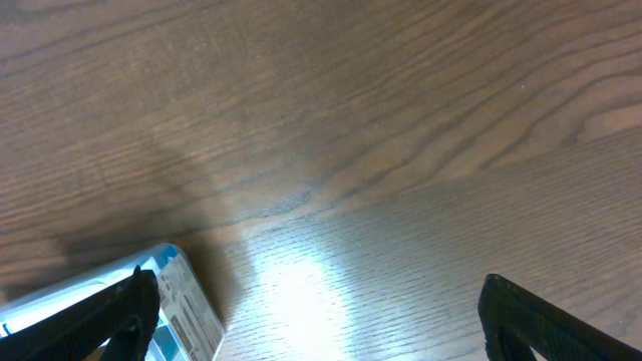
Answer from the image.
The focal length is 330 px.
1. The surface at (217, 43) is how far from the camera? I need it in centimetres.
Depth: 25.8 cm.
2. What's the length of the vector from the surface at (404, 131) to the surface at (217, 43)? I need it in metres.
Somewhere around 0.165 m.
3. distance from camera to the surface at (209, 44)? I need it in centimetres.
Estimated at 25.8 cm.
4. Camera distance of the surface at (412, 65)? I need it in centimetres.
Around 25.2 cm.
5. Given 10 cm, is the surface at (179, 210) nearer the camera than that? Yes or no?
no
